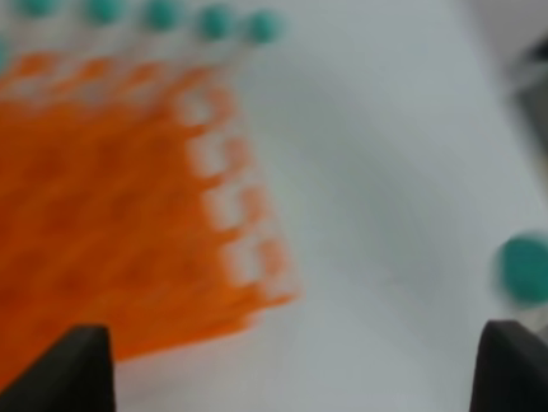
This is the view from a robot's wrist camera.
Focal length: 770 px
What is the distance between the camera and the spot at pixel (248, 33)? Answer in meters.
0.473m.
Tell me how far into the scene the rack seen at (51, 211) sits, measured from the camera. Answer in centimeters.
41.3cm.
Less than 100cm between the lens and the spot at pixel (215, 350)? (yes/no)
Yes.
